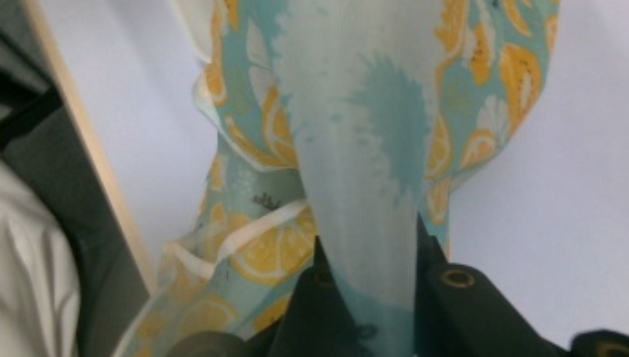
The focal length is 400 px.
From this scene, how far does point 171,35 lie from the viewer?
34.6 centimetres

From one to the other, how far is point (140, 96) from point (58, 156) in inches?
7.87

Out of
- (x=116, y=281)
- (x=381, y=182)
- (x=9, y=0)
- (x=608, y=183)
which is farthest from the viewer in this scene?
(x=9, y=0)

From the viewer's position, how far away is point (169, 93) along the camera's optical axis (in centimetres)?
34.5

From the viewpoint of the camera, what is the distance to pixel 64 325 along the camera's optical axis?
42.3 centimetres

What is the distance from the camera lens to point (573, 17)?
29.5 cm

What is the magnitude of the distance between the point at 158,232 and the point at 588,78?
36.7cm

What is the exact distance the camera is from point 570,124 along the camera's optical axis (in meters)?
0.292

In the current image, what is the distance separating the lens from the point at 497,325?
59 mm

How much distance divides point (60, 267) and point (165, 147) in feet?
0.718

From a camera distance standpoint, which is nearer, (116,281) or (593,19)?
(593,19)

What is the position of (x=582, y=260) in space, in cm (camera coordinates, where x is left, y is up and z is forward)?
(-20.5, -6.2, 28.6)

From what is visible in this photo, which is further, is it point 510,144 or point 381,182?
point 510,144

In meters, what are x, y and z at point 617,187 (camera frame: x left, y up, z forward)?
(-0.229, -0.007, 0.284)

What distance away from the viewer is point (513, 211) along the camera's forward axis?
297mm

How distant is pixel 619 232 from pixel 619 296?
0.157 feet

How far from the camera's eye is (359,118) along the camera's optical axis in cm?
6.9

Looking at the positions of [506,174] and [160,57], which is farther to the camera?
[160,57]

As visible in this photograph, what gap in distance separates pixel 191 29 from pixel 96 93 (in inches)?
4.11

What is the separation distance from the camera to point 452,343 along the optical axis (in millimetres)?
60

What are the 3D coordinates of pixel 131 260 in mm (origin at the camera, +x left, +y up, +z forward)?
(218, -98, 479)

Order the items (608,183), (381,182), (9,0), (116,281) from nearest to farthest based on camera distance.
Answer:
(381,182)
(608,183)
(116,281)
(9,0)

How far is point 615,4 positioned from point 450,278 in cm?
33.5
